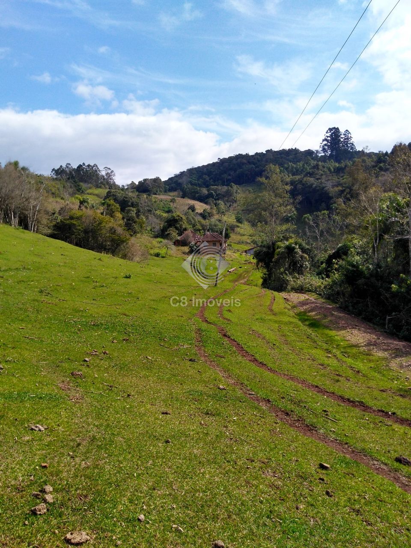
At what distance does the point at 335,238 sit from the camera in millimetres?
73750

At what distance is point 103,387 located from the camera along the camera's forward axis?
10742mm

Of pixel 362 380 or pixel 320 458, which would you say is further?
pixel 362 380

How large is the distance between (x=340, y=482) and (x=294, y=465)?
3.55 feet

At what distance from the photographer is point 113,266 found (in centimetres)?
3694

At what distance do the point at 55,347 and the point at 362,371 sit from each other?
15.5 meters

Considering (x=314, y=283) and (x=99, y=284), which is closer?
(x=99, y=284)

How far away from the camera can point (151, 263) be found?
5344 centimetres

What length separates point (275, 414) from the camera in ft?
36.5

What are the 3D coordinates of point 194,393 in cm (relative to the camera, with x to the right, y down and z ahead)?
(-42, 442, 1178)

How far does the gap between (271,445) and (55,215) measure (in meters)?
56.8

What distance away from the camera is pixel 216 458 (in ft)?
25.7

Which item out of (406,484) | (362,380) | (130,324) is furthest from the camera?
(130,324)

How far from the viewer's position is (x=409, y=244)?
26812 mm

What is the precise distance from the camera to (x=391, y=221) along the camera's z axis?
3075 cm

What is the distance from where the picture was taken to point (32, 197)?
1884 inches

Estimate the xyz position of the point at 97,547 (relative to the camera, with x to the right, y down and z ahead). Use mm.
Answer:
(-1632, 4126, 4801)

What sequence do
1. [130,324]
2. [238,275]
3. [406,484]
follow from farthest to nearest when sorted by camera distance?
[238,275] → [130,324] → [406,484]

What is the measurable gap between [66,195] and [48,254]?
48.0 metres

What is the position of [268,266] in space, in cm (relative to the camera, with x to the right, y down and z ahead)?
(993, -118, 5003)

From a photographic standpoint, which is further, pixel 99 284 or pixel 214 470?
pixel 99 284

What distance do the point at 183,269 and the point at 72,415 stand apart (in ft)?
144

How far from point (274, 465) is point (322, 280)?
36.4 m
